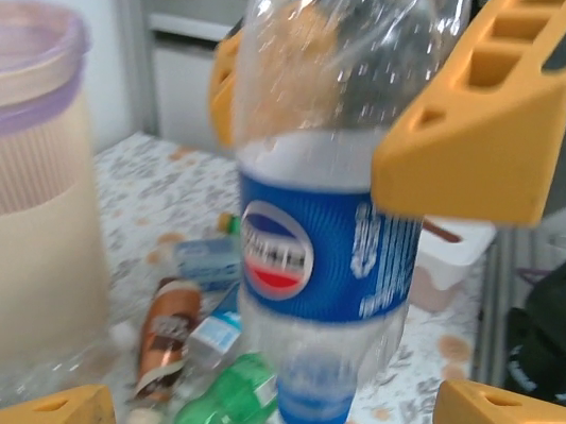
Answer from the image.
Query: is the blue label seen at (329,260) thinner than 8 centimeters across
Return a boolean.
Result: True
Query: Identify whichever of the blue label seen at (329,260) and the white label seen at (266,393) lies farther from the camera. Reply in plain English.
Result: The more distant is the white label.
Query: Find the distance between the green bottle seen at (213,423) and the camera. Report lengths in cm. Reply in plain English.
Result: It's 34.4 centimeters away.
